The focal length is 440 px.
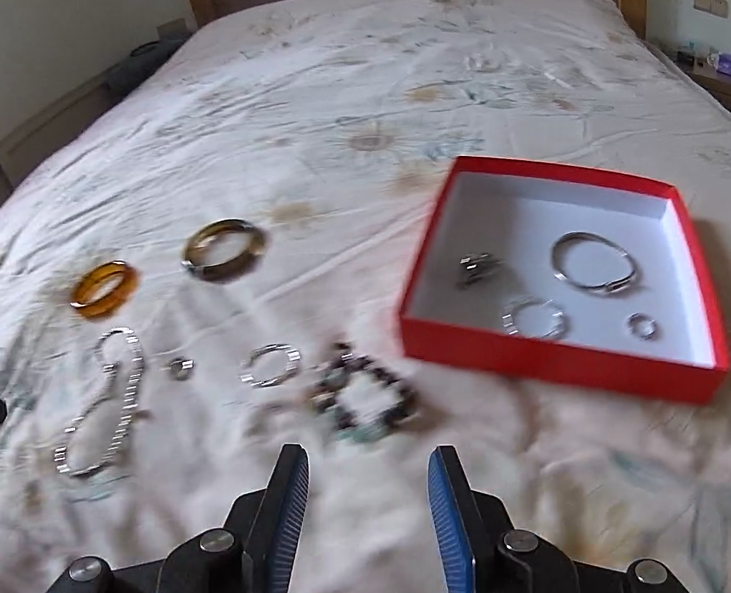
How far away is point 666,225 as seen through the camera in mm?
321

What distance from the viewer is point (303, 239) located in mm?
386

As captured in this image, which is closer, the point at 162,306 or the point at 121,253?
the point at 162,306

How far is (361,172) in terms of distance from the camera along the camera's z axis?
0.45m

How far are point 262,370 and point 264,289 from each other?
0.08 metres

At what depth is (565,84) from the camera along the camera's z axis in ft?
2.06

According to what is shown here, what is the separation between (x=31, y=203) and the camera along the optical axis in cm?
71.7

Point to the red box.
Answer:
(565,352)

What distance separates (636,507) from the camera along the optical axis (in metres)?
0.18

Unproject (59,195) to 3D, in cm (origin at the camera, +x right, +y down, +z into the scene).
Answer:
(-57.8, -21.0, 68.2)

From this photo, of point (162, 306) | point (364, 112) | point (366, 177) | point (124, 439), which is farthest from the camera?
point (364, 112)

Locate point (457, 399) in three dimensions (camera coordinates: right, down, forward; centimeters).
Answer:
(5.3, 5.9, 24.5)

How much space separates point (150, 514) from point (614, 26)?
1454 millimetres

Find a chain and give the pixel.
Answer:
[107, 409]

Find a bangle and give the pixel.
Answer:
(597, 262)

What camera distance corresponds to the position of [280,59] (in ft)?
3.24

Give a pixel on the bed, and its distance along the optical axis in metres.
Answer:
(357, 94), 0.662 metres

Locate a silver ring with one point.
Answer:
[271,366]

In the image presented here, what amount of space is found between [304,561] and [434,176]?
355 millimetres

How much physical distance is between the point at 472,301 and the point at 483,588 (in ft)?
0.81

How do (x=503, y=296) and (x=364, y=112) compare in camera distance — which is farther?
(x=364, y=112)

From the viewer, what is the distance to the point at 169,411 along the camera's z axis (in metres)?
0.28
